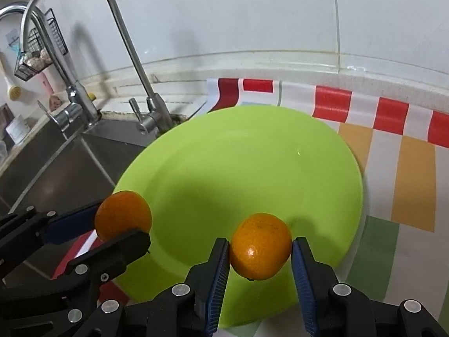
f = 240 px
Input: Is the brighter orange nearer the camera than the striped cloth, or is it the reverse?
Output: brighter orange
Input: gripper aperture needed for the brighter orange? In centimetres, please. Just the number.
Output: 2.9
